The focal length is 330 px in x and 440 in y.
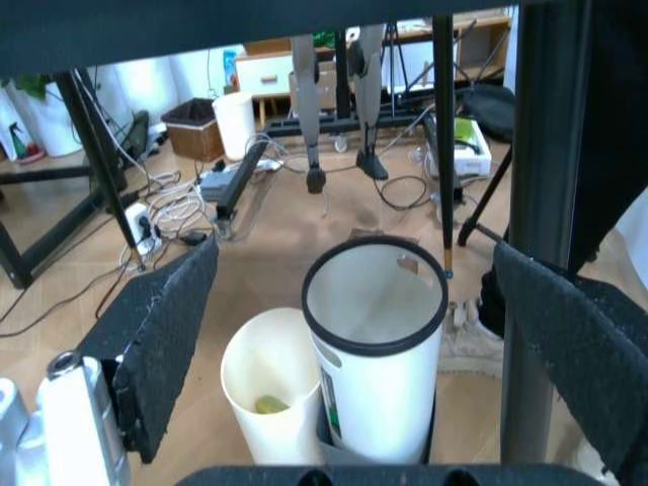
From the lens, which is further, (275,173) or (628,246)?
(275,173)

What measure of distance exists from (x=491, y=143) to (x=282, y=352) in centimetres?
158.7

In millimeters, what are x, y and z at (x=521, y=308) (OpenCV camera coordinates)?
(68, 17, 112)

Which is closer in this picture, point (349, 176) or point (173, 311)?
point (173, 311)

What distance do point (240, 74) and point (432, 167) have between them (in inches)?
56.15

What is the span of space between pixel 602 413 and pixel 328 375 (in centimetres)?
43.5

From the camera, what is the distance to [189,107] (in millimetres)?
2344

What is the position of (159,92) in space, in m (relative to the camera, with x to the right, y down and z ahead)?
(-1.201, -0.836, 2.408)

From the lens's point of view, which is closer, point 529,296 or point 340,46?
point 529,296

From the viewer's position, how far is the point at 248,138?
2.020 metres

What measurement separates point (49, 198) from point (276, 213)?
60.37 inches

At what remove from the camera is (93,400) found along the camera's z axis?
2.49 inches

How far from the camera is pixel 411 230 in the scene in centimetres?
136.7

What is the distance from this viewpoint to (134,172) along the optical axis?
2.166 m

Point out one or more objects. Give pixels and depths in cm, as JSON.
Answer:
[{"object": "cream round bin", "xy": [272, 395], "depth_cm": 81.2}]

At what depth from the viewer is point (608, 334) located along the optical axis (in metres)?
0.080

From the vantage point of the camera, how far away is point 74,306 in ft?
4.231

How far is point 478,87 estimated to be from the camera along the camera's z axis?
2036 mm
